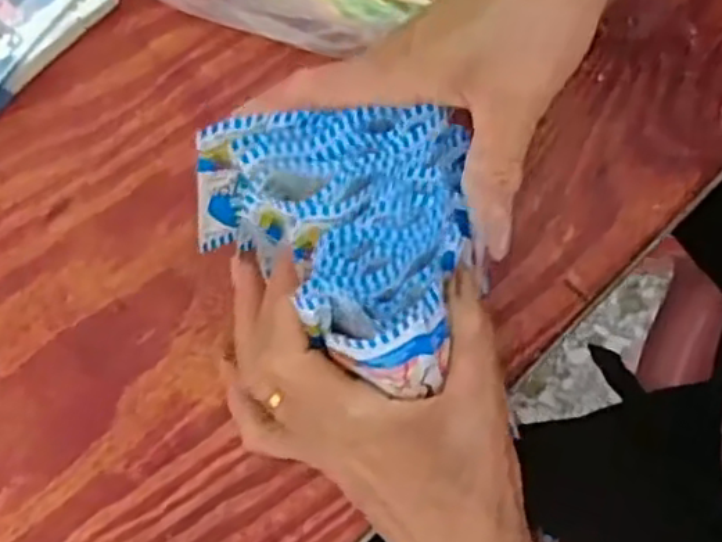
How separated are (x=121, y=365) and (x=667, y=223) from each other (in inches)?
10.47

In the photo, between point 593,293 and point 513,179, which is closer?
point 513,179

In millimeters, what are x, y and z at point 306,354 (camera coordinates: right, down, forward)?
(-20, 30, 303)

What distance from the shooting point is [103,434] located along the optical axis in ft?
1.236

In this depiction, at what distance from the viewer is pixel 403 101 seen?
303 mm

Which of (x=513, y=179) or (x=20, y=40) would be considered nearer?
(x=513, y=179)

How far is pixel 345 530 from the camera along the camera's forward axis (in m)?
0.376

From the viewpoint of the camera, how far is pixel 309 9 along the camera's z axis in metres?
0.391

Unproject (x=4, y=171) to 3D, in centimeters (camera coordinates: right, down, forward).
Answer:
(-17.2, -4.8, 38.9)

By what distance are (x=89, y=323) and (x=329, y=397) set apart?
14.4 centimetres

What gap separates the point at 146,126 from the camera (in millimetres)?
399

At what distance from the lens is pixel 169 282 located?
15.21 inches

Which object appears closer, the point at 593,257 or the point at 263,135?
the point at 263,135

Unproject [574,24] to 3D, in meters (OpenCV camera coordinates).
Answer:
(0.076, -0.088, 0.298)

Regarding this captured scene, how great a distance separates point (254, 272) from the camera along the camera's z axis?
1.163 ft

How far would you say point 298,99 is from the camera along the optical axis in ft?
1.003

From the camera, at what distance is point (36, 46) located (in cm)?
38.1

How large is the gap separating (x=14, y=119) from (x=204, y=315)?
135 mm

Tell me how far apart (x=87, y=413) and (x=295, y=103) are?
0.179 m

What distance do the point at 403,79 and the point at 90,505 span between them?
0.767ft

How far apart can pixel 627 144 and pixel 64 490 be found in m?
0.309
